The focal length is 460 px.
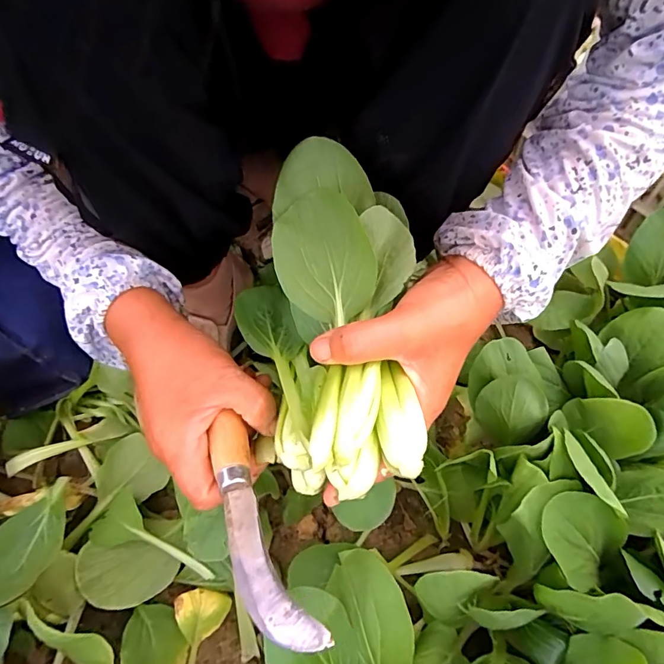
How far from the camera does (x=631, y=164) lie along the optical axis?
25.0 centimetres

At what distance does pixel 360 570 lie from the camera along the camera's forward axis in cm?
33.4

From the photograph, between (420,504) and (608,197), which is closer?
(608,197)

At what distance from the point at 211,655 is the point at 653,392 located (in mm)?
431

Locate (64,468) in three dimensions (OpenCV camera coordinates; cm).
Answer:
(-28.6, 14.6, 49.4)

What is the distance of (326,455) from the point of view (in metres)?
0.213

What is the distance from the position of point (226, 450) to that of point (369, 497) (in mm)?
141

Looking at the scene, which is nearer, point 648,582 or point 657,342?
point 648,582

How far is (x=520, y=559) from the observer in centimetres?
33.0

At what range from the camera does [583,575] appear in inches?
12.13

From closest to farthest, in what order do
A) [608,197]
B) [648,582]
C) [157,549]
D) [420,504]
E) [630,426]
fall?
[608,197] < [648,582] < [630,426] < [157,549] < [420,504]

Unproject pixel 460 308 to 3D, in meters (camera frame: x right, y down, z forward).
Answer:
(0.068, -0.012, 0.244)

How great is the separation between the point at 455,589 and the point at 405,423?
0.442 ft

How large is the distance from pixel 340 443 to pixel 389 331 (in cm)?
5.9

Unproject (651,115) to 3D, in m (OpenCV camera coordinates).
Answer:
(0.169, -0.114, 0.244)

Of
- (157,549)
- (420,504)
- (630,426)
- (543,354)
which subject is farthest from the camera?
(420,504)

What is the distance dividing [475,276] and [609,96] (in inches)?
4.71

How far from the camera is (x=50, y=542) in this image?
0.379 m

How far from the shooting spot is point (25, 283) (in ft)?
1.512

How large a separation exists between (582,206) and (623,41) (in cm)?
8.3

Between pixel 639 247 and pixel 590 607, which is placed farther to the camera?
pixel 639 247

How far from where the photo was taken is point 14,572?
1.187 ft

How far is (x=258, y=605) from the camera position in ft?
0.667
